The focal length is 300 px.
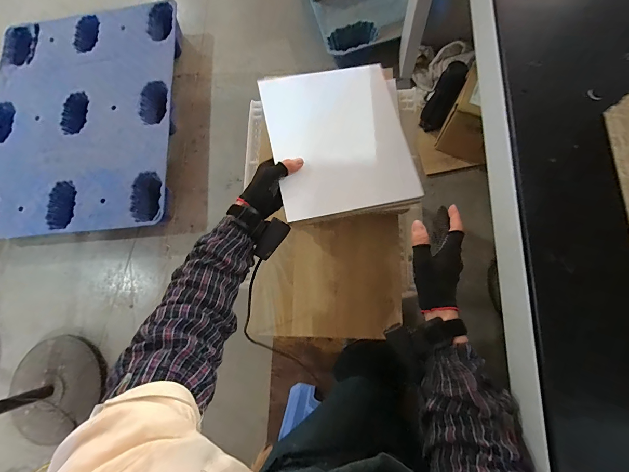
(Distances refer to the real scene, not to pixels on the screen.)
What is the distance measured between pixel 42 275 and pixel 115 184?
2.161 feet

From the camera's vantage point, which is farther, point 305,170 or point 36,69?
point 36,69

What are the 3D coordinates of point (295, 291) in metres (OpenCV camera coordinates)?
(-0.039, 0.114, 0.611)

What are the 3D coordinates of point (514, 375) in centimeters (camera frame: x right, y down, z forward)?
(23.9, 16.6, 35.4)

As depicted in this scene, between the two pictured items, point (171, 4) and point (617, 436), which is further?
point (171, 4)

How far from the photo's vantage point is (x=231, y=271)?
432 mm

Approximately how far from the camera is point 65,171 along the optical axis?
136.0 centimetres

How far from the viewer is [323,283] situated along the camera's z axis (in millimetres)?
609

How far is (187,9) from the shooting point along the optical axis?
1.72 metres

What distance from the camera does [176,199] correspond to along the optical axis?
141.7 cm

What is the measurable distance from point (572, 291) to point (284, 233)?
0.47m

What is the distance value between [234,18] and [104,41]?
68.4cm

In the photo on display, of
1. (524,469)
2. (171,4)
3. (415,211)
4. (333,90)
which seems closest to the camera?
(524,469)

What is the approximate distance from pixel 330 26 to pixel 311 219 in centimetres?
137.3

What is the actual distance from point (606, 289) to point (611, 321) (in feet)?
0.15

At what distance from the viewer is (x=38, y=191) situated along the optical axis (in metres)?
1.36

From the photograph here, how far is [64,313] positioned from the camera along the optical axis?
4.442ft

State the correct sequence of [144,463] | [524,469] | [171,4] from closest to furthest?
[144,463] < [524,469] < [171,4]

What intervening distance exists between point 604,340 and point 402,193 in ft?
1.11

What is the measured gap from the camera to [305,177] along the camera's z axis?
497 millimetres

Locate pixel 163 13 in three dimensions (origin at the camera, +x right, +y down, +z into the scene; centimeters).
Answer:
(-76.4, -112.4, 150.8)

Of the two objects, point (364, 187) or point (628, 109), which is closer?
point (628, 109)

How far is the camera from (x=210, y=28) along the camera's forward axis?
5.440 feet
